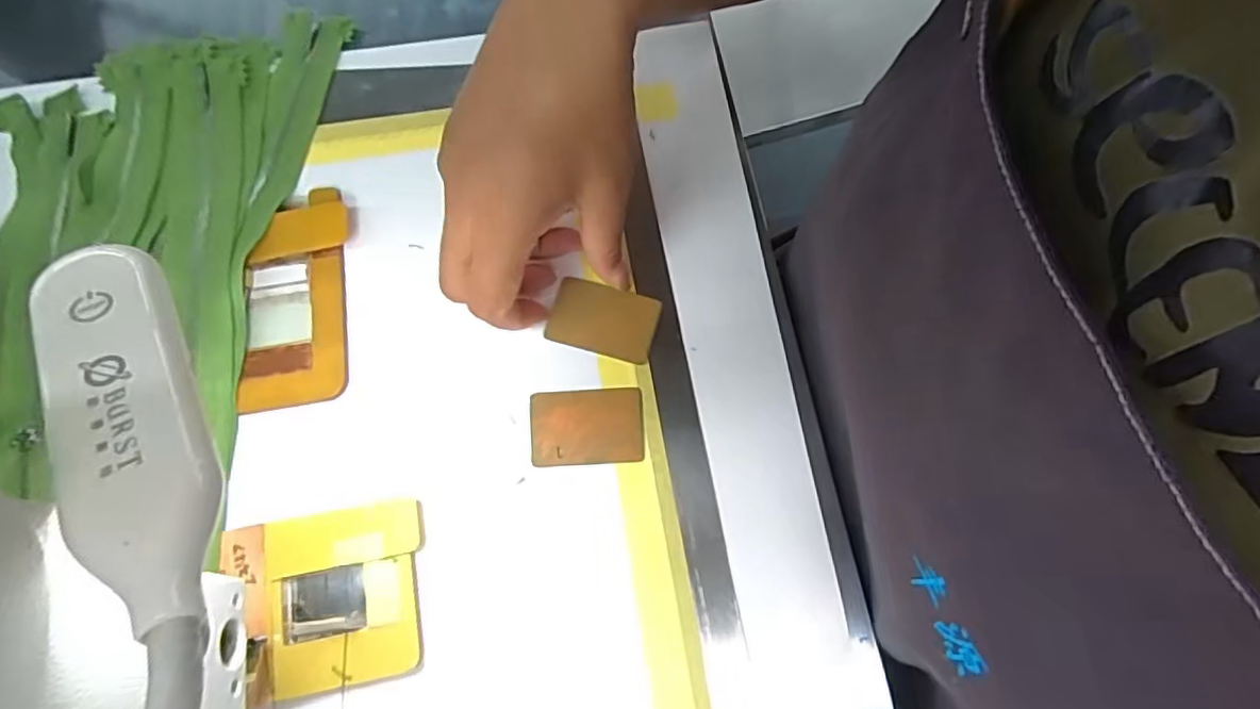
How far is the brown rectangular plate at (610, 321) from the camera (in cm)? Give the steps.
Edge pixels: (552, 304), (655, 333)
Real span ≈ 5.3 cm
Span in the image = √((655 − 552)² + (333 − 304)²) = 107 px
Focal length ≈ 640 px
Depth = focal length × real span / span in the image = 640 × 5.3 / 107 = 31.7 cm
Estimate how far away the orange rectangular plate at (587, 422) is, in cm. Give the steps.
Edge pixels: (530, 430), (644, 424)
Real span ≈ 5.3 cm
Span in the image = √((644 − 530)² + (430 − 424)²) = 114 px
Depth = focal length × real span / span in the image = 640 × 5.3 / 114 = 29.8 cm
